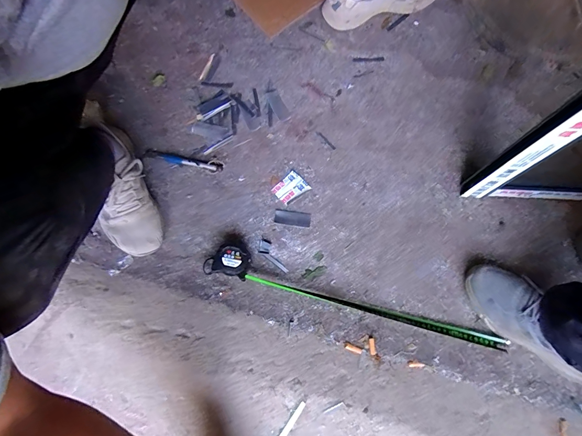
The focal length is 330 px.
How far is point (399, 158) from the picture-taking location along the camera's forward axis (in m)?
0.741

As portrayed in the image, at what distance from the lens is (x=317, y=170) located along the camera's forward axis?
0.740m

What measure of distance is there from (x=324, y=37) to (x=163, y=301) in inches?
28.07

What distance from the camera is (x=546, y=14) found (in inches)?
32.78

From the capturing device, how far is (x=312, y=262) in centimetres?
69.2

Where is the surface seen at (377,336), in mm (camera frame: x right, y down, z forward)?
(167, 228, 641)

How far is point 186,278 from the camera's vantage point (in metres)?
0.680

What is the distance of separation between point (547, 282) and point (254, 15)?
0.909 m

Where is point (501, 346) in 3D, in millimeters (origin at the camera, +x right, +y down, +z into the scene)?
(397, 243, 628)

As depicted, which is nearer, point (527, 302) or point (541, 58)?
point (527, 302)

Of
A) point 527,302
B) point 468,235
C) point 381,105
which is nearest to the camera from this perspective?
point 527,302

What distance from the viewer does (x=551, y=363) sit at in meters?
0.621

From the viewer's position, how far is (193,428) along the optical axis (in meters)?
0.588

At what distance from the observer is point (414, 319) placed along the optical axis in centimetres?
64.8

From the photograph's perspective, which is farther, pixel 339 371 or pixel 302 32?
pixel 302 32

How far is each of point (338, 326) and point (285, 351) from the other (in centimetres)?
11.2

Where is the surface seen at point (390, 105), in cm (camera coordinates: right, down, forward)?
(23.2, -26.4, 78.0)

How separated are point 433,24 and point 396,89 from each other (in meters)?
0.224

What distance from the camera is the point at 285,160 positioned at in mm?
747

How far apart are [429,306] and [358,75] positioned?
21.71 inches

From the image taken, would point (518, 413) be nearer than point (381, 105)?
Yes

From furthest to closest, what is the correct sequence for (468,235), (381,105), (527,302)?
(381,105), (468,235), (527,302)

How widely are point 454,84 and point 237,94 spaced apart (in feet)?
1.702
